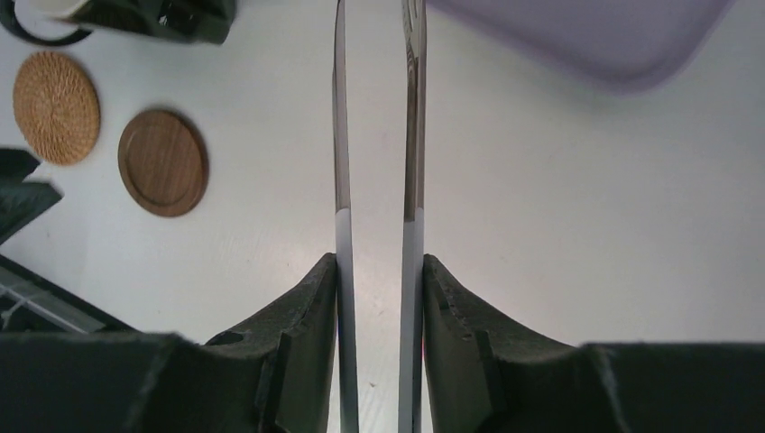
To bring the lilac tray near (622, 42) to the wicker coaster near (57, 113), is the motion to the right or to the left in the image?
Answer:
left
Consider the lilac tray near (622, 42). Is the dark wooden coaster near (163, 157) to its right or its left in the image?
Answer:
left
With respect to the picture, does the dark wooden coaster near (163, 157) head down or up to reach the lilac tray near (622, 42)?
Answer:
up
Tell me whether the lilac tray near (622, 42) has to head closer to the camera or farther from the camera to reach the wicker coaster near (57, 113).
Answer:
farther
